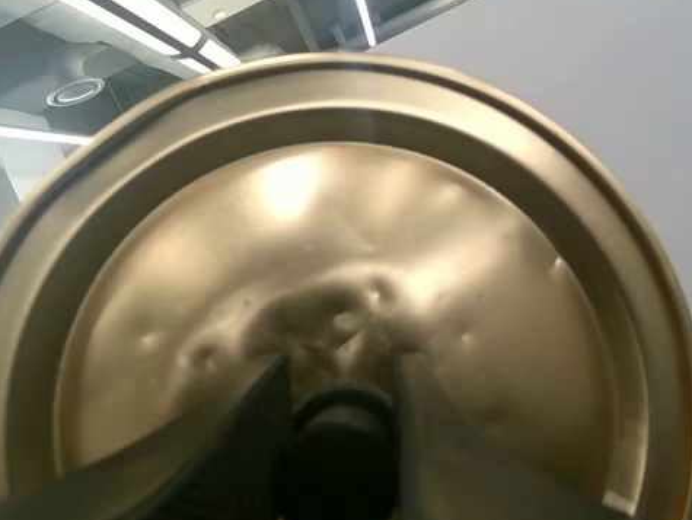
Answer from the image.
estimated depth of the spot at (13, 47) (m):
2.27
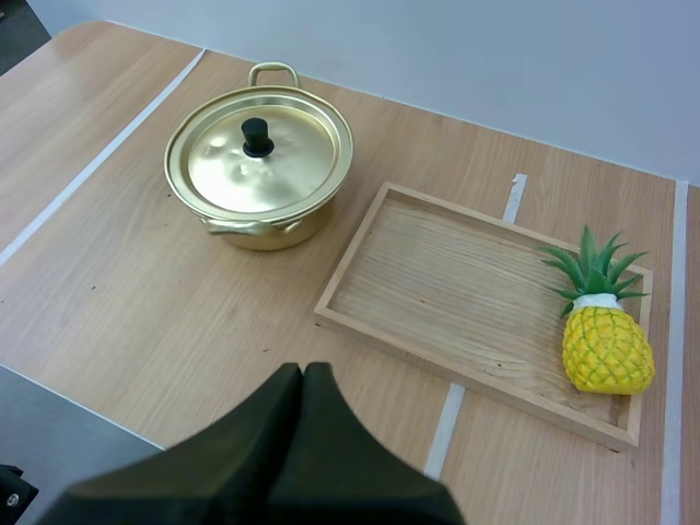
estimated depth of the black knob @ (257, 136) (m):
0.36
